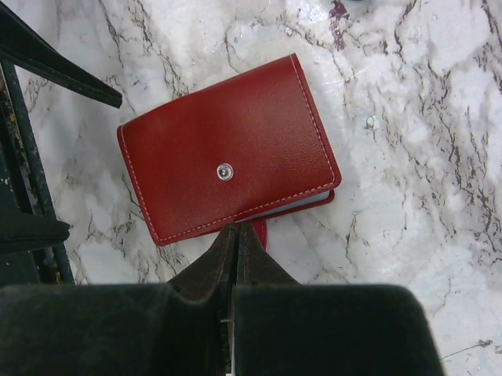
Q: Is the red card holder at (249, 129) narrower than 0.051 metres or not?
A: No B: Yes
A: A: No
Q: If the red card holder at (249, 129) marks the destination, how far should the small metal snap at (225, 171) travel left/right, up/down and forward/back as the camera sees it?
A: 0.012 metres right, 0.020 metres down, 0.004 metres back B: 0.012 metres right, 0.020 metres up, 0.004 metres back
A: B: 0.012 metres right, 0.020 metres up, 0.004 metres back
